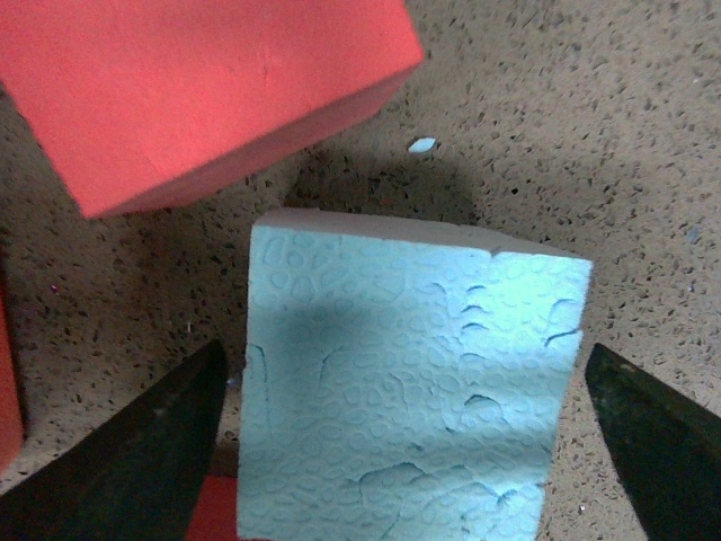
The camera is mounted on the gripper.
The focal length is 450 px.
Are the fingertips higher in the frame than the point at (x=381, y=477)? Yes.
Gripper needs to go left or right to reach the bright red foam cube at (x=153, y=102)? Left.
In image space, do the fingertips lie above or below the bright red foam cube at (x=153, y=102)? Below.
